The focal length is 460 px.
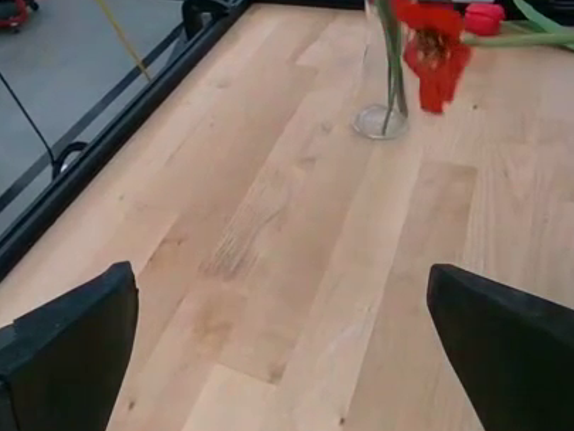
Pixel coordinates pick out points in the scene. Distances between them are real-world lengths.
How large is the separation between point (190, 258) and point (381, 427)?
0.194 meters

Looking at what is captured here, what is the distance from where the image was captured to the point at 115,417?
0.979ft

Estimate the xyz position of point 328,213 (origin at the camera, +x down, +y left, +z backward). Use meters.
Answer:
(-0.002, -0.035, -0.410)

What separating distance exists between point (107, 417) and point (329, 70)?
0.532 meters

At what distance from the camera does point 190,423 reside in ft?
0.968

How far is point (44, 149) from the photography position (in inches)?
77.79

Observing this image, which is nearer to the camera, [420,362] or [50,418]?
[50,418]

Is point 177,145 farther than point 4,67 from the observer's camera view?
No

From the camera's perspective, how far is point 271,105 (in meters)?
0.526

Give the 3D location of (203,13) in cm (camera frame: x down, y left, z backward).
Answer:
(-30.6, 12.8, -68.2)

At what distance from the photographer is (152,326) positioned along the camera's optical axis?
34.3cm

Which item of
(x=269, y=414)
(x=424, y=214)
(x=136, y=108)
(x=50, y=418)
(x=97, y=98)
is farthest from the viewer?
(x=97, y=98)

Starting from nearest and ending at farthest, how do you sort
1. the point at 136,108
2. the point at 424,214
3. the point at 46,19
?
the point at 424,214
the point at 136,108
the point at 46,19

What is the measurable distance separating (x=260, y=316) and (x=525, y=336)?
0.278 m

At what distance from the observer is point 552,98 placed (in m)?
0.498

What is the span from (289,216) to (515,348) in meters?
0.332

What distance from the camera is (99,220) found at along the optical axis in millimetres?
420

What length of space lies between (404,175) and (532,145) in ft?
0.411

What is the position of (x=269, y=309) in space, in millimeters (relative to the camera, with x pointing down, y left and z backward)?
(71, 14, -349)

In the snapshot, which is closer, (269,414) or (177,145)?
(269,414)

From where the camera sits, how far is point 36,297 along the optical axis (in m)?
0.365

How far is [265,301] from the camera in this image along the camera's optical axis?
0.354 metres

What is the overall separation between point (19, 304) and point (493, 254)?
15.17 inches
